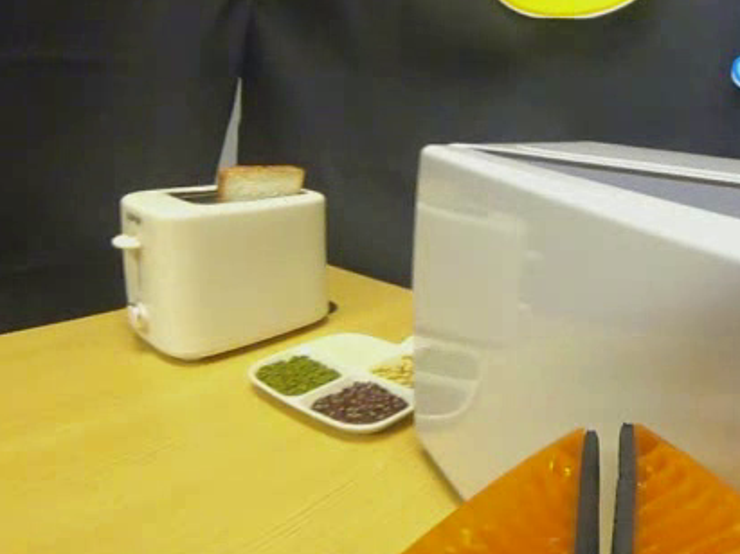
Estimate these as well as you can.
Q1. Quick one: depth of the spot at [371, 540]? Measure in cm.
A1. 32.4 centimeters

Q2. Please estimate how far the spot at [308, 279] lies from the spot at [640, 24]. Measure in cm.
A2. 53.7 centimeters

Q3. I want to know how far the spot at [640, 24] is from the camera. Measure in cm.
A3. 61.4 centimeters

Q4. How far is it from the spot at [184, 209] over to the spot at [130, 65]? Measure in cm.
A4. 54.5 centimeters

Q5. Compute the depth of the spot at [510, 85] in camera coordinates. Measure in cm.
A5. 74.7 centimeters

